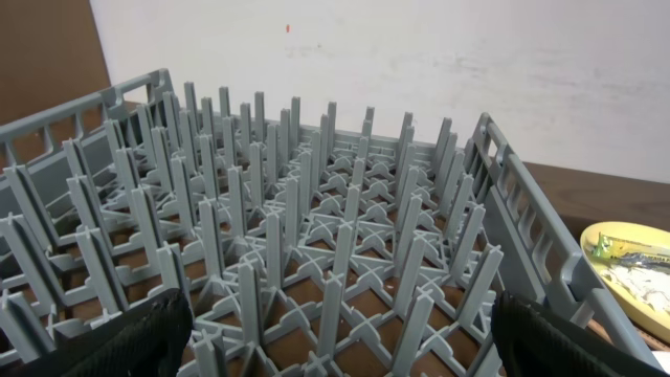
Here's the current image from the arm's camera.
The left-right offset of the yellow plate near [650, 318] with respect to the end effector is 27.9 cm right.
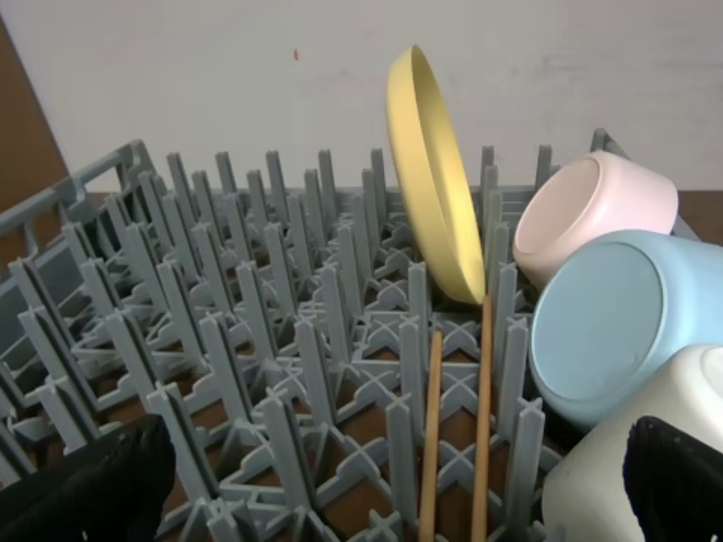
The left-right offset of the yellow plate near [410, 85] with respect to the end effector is 1.0 cm right.
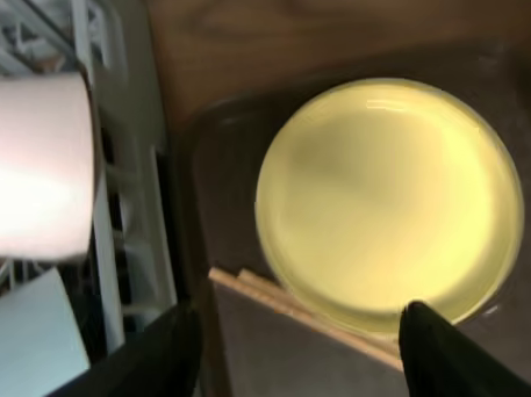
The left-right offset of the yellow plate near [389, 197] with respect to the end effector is 7.2 cm right.
